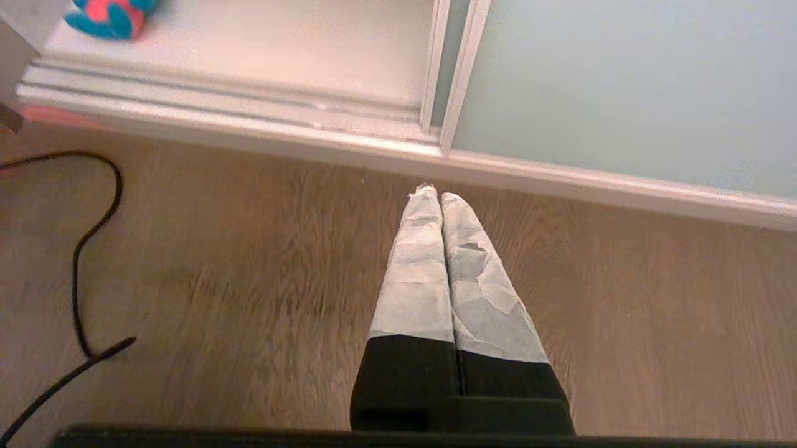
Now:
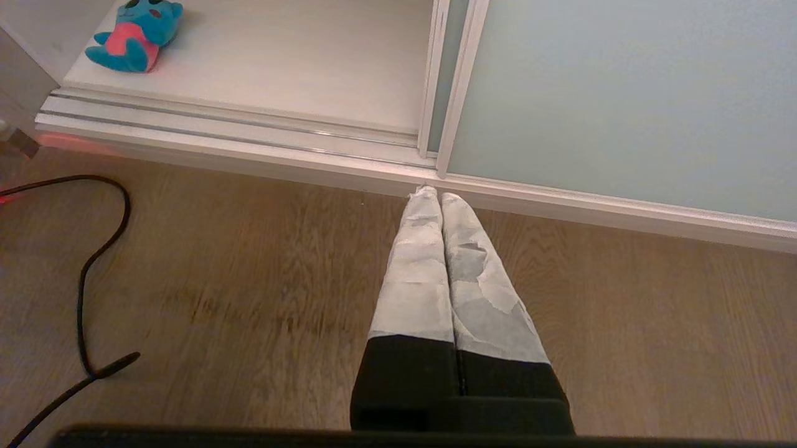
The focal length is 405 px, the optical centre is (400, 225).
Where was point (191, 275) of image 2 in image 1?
[187, 256]
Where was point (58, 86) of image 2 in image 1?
[39, 55]
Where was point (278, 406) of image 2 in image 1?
[278, 388]
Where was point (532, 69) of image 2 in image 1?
[546, 39]
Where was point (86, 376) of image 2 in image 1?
[84, 358]
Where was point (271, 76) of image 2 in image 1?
[264, 44]
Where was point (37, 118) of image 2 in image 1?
[19, 90]
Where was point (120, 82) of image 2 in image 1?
[104, 51]
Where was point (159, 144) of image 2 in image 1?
[148, 118]
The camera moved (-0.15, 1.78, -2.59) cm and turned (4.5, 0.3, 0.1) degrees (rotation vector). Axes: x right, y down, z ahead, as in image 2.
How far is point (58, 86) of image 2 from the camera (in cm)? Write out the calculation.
In image 1: (39, 55)
Lens distortion: small
Corrected for the turn = (39, 55) rotated by (-4.5, -0.3, -0.1) degrees = (45, 91)
Parallax in x = 45 - 58 = -13 px
Pixels from centre = 45 - 400 = -355 px
Depth = (focal length * move right - pixels from centre * move ahead) / parallax = (405 * (-0.15) - (-355) * (-2.59)) / (-13) = (-60.75 - 919.45) / (-13) = -980.2 / (-13) = 75.4 cm
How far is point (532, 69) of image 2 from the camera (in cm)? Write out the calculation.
In image 1: (546, 39)
Lens distortion: small
Corrected for the turn = (546, 39) rotated by (-4.5, -0.3, -0.1) degrees = (539, 76)
Parallax in x = 539 - 532 = 7 px, too small to triangulate
Depth by eye: about 47.7 cm
